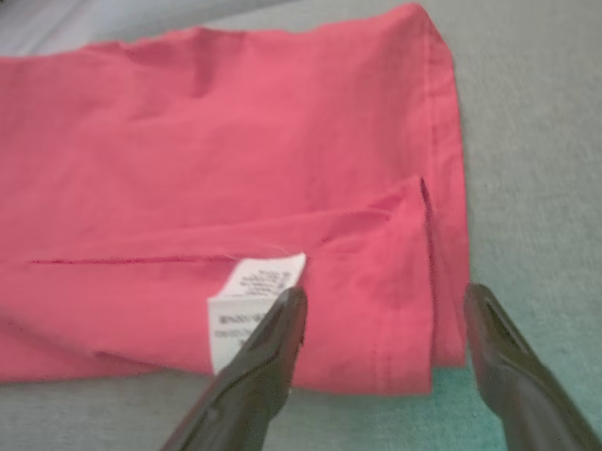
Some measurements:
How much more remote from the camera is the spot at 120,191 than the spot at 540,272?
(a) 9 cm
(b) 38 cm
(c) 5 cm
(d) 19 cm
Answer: a
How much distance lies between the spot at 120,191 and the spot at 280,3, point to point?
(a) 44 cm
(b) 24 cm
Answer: a
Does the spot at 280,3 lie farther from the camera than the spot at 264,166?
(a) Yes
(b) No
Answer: a
